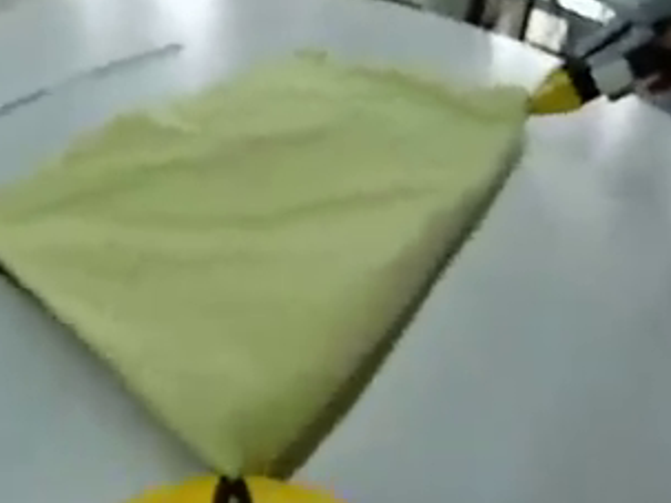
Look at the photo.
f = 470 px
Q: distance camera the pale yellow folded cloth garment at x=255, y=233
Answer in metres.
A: 0.198 m
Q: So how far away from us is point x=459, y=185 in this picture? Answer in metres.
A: 0.265 m
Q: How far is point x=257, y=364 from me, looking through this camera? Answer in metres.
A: 0.148 m
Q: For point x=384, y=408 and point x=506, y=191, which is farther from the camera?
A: point x=506, y=191
